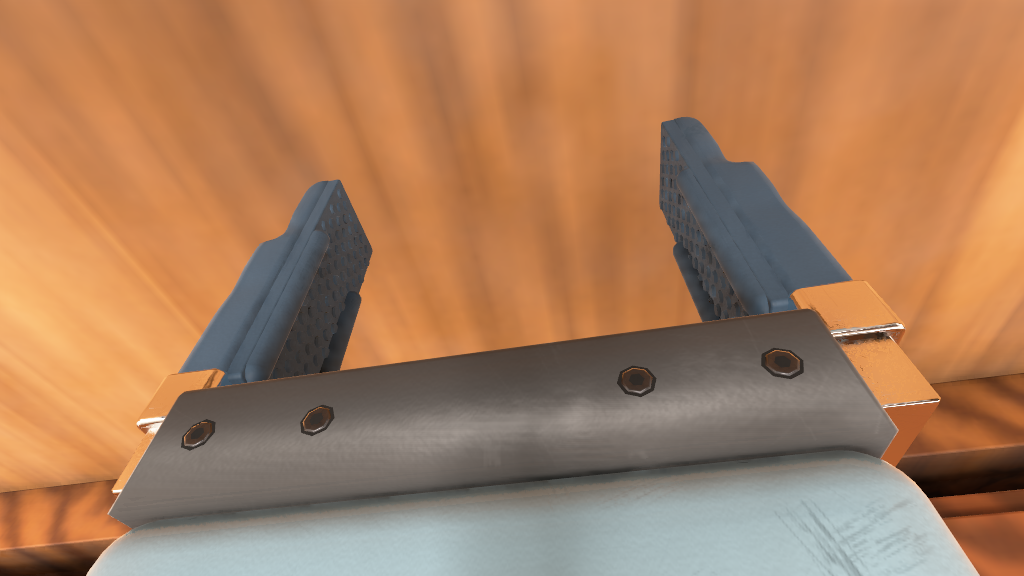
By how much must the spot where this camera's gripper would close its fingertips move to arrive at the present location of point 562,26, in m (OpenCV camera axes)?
(0.022, -0.068, 0.031)

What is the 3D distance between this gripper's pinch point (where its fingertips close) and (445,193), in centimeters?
8.4

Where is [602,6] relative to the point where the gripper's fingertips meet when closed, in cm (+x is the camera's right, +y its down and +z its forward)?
(3.6, -7.3, 2.7)

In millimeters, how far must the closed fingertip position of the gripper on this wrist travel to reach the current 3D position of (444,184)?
82

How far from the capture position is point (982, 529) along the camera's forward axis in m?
0.257

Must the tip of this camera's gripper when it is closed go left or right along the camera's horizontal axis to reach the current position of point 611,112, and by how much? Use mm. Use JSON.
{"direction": "right", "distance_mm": 44}

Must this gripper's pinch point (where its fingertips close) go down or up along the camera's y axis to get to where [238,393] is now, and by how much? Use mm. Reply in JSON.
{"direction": "down", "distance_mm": 46}

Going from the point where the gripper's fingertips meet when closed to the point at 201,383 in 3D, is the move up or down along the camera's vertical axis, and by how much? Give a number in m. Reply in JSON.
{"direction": "down", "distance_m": 0.047}

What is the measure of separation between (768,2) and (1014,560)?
0.298 metres

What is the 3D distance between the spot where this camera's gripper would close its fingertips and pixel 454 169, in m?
0.077

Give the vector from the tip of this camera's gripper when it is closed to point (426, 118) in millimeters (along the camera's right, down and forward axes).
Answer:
(-33, -41, 54)

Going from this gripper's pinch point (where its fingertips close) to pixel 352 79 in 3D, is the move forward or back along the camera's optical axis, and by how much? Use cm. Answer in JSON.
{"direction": "forward", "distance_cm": 4.3}

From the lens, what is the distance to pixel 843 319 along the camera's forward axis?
0.073m

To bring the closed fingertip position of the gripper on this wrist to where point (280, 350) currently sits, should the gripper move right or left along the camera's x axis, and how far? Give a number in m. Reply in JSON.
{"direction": "left", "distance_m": 0.045}

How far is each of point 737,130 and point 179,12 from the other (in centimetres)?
22.4

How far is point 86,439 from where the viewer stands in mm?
359

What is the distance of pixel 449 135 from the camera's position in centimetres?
20.9

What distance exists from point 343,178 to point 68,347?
221mm

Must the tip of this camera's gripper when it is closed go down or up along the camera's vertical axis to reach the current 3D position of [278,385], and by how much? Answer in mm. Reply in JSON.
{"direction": "down", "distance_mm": 45}

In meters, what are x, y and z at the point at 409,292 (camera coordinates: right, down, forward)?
(-0.057, 0.002, 0.269)
